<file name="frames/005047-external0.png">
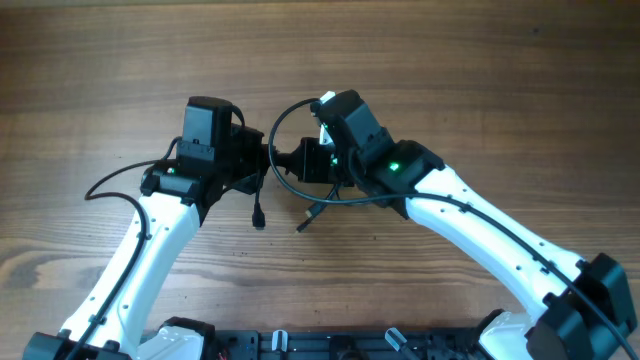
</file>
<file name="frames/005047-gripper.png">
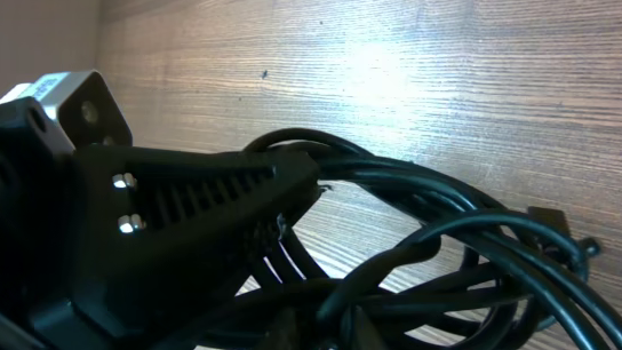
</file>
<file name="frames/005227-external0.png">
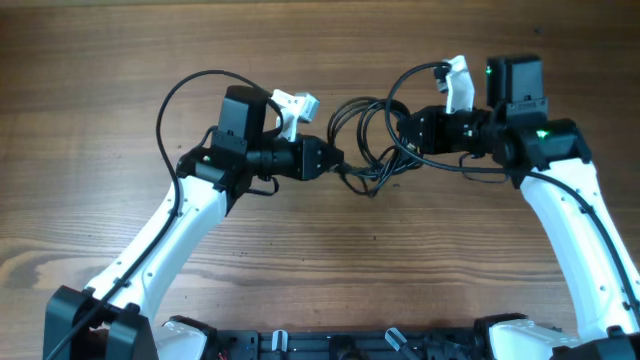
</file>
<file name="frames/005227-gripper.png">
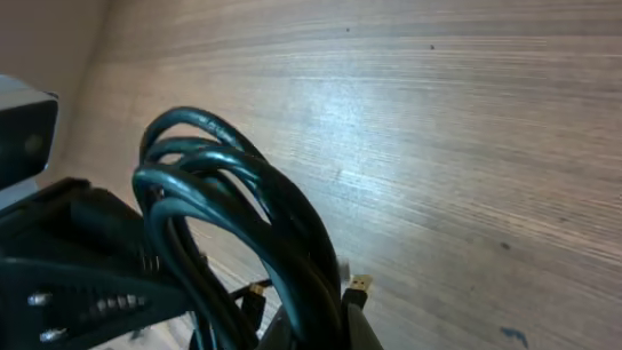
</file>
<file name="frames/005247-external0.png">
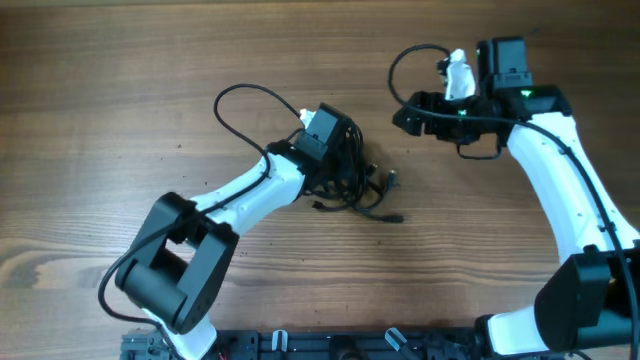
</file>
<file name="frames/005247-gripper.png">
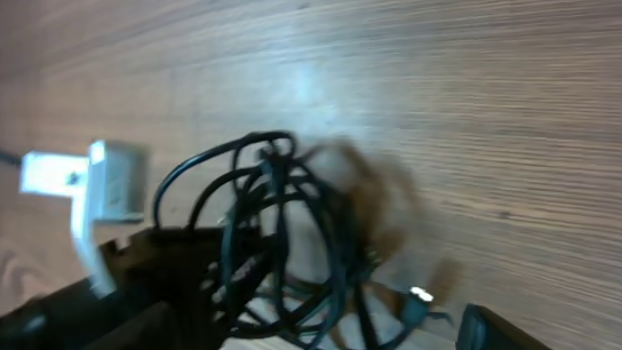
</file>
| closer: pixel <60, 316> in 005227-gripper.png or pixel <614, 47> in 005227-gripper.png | pixel <60, 316> in 005227-gripper.png |
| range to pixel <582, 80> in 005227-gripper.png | 10.2 in |
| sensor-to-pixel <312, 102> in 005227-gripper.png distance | 16.2 in |
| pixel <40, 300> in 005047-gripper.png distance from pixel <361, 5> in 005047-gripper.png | 11.8 in |
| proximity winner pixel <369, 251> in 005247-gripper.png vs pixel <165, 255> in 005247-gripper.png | pixel <165, 255> in 005247-gripper.png |
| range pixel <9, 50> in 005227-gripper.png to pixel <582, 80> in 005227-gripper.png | 36.6 in |
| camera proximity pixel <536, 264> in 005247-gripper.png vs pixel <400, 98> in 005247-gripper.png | pixel <536, 264> in 005247-gripper.png |
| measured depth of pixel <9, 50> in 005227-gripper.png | 29.1 in |
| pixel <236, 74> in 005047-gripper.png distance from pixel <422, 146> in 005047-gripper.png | 9.3 in |
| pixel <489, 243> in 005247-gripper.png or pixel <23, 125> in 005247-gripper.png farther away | pixel <23, 125> in 005247-gripper.png |
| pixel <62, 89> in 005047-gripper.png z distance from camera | 5.9 in |
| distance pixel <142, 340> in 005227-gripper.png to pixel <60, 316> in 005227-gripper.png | 16.3 in |
